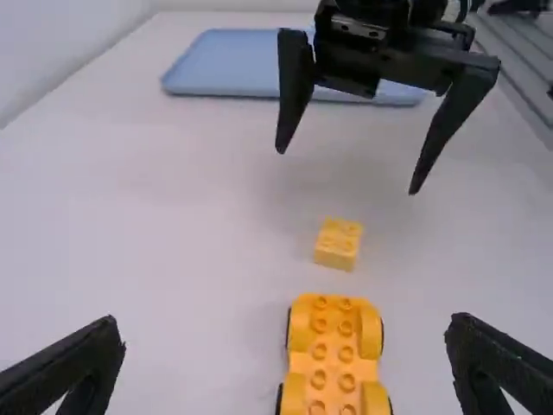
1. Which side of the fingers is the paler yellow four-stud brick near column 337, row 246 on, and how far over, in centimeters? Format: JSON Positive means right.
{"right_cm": 4.1}
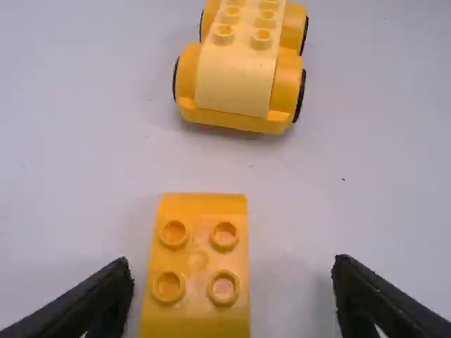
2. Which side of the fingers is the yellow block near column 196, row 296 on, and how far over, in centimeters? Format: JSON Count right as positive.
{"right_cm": -1.0}
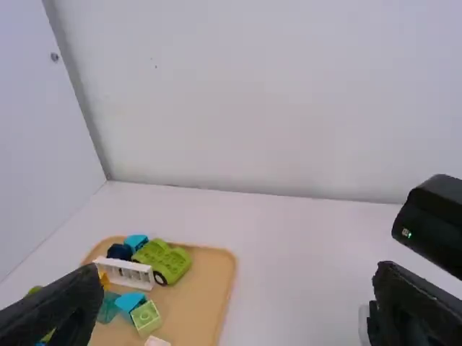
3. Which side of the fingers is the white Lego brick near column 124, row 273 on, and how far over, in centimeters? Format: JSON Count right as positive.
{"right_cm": -17.8}
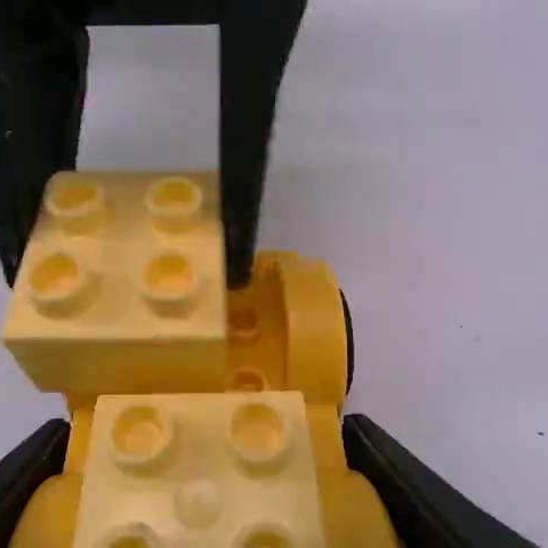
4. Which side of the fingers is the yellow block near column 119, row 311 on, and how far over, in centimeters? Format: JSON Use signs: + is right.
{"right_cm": -1.4}
